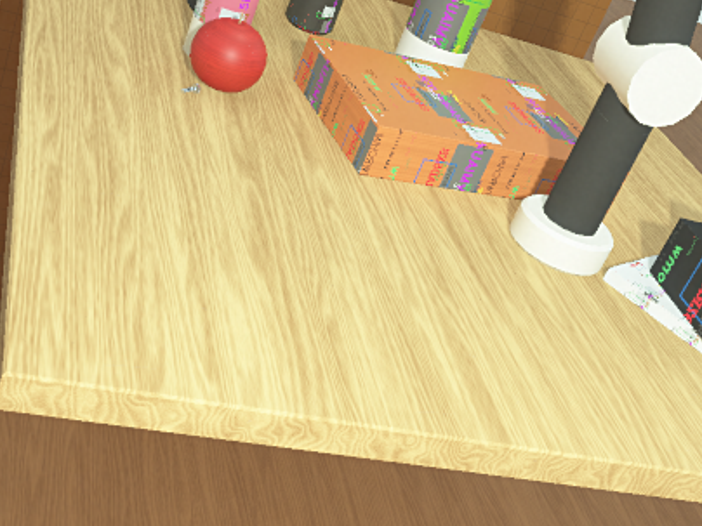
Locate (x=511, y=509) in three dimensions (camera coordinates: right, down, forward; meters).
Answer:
(0.284, 0.436, 1.978)

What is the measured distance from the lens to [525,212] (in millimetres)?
1072

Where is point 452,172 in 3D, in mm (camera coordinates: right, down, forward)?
(102, -91, 1125)

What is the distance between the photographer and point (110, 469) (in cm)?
170.7

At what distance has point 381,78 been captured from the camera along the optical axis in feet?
3.85

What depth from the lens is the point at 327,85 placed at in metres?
1.16

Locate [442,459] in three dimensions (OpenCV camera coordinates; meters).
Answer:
(0.064, 0.137, 0.782)

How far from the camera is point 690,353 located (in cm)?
101.9

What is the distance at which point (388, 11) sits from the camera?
1.60 meters

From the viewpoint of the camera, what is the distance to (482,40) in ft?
5.40

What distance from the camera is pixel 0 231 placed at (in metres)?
1.80

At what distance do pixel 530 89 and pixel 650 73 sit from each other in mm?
373

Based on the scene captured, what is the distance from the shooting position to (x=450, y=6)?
136.6cm
